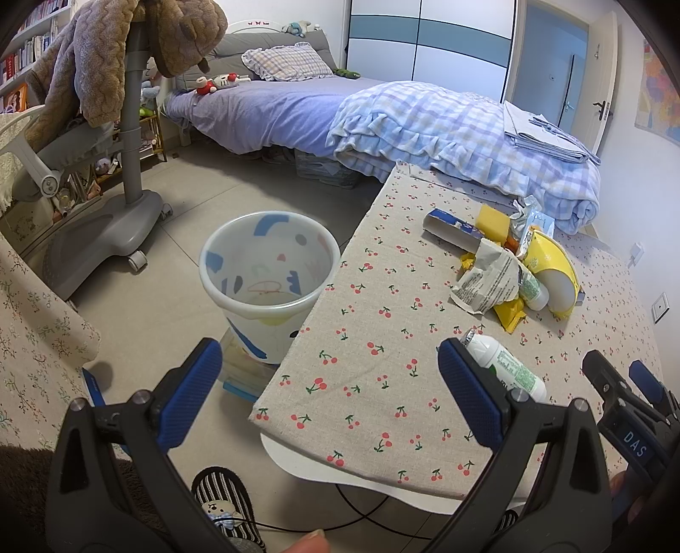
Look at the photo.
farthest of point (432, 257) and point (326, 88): Point (326, 88).
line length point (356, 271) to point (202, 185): 1.055 m.
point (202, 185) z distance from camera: 1.071 m.
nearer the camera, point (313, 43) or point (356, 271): Point (356, 271).
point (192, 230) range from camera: 0.838 m.
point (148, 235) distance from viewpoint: 0.805 m.
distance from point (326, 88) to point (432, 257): 1.072 m.
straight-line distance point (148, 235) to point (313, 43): 2.048 m.
